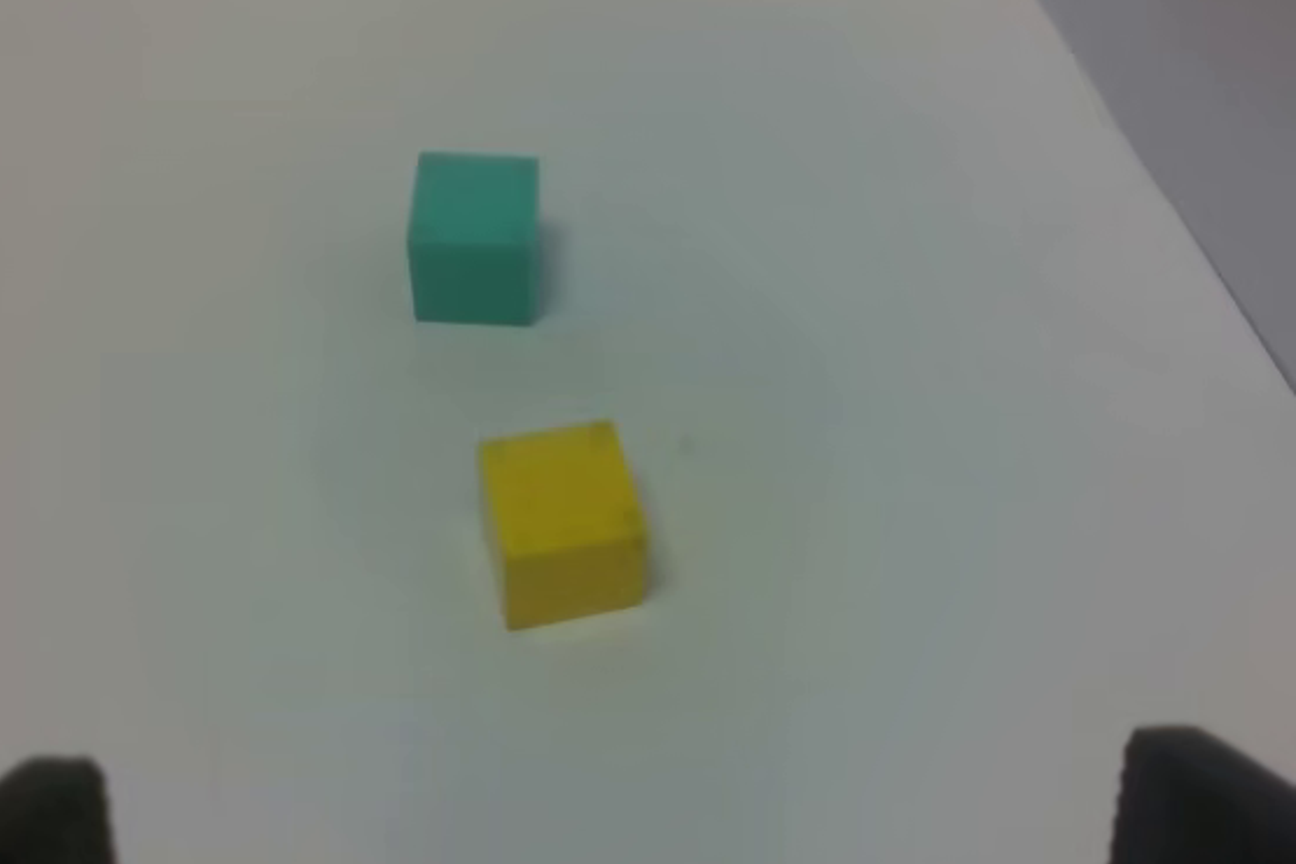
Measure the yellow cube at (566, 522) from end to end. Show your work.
Physical size ≈ 5.5 cm
Edges: (549, 431), (584, 614)
Apparent size = √((584 − 549)² + (614 − 431)²) = 186 px
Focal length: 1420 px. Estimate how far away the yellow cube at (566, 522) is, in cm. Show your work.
Distance = focal length × physical size / apparent size = 1420 × 5.5 / 186 = 42.0 cm
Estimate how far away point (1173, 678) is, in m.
0.41
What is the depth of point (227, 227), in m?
0.53
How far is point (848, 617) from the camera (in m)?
0.42
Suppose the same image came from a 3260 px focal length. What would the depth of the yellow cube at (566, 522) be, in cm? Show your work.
Distance = focal length × physical size / apparent size = 3260 × 5.5 / 186 = 96.4 cm
